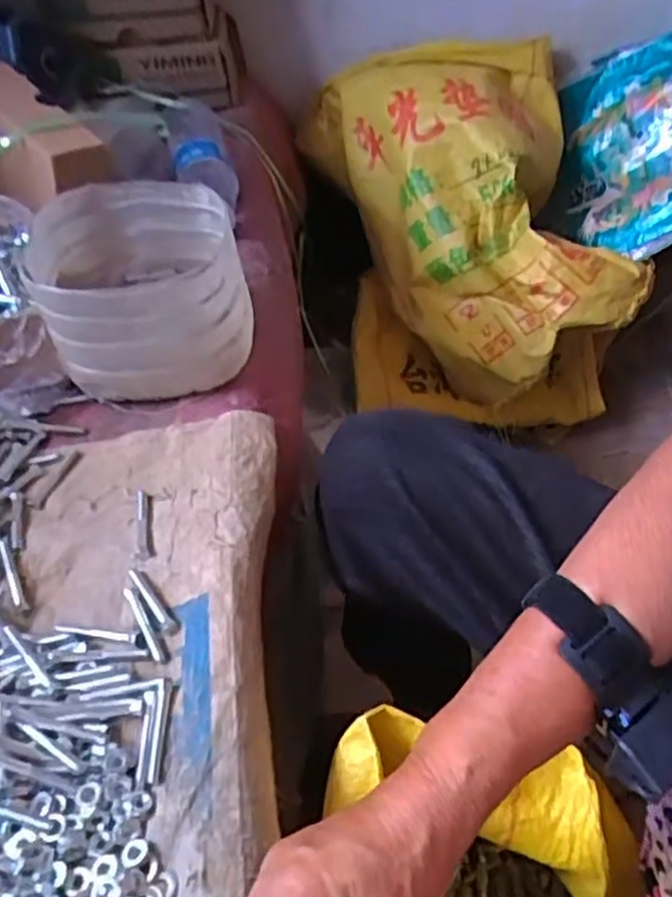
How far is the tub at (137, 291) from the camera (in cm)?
61.0
